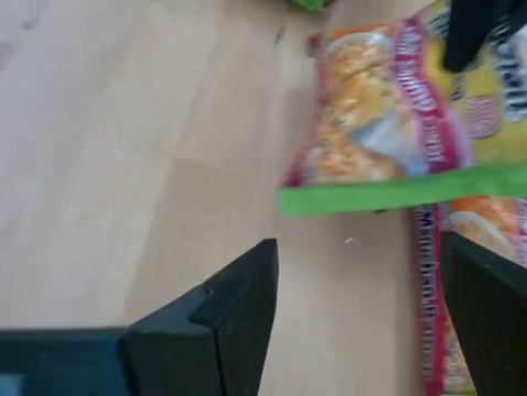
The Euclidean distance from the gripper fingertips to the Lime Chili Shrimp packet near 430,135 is 8.1 centimetres.
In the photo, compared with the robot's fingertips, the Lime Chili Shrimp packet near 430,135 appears higher.
